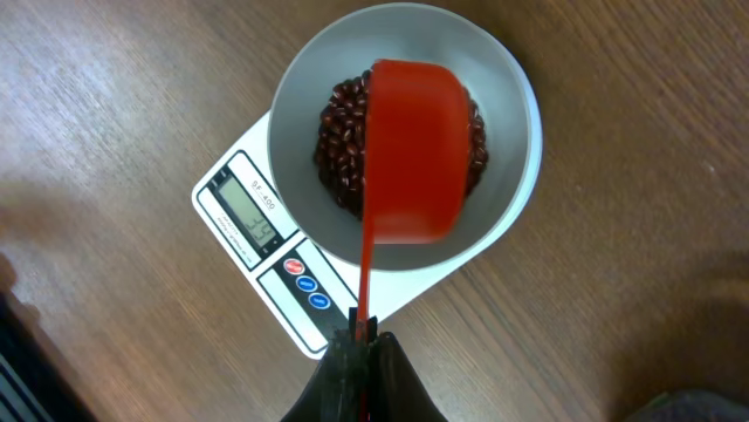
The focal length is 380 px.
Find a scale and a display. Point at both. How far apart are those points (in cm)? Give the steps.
Scale: at (302, 280), depth ≈ 25.9 cm
Display: at (246, 210), depth ≈ 26.2 cm
Gap in the image plane ≈ 6.2 cm
Depth gap = 26.2 - 25.9 = 0.3 cm
Straight-line distance = √(gap in the image plane² + depth gap²) = √(6.2² + 0.3²) = 6.2 cm
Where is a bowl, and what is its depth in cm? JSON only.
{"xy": [404, 31], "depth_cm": 17.8}
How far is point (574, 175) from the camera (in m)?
0.24
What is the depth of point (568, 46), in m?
0.23
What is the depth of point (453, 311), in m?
0.26
